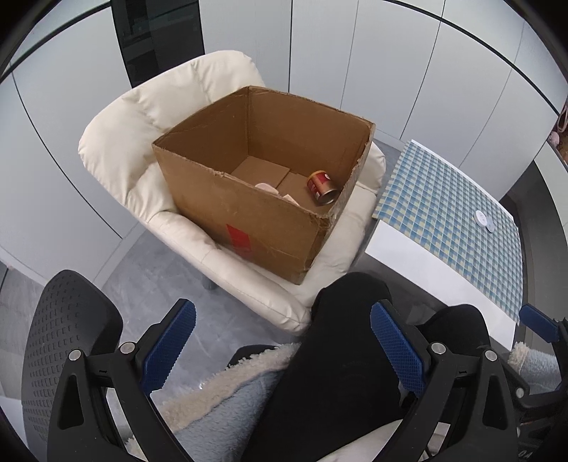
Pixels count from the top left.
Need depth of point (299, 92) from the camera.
135.3 cm from the camera.
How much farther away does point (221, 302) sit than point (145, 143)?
Something like 46.6 cm.
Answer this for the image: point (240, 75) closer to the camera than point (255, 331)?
yes
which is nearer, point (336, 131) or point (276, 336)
Point (336, 131) is closest.
